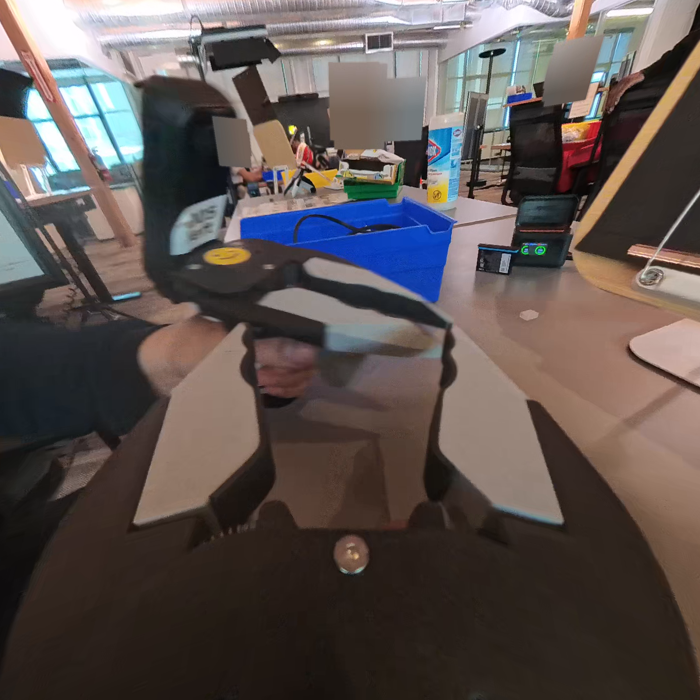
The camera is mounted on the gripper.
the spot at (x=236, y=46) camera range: 123.5 cm
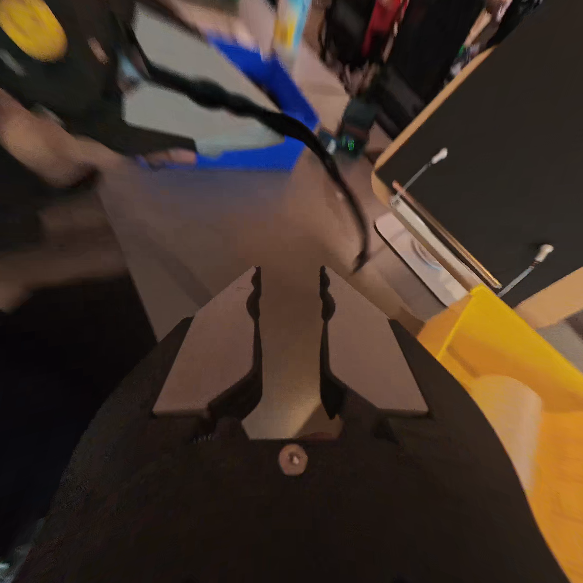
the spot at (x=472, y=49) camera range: 147.4 cm
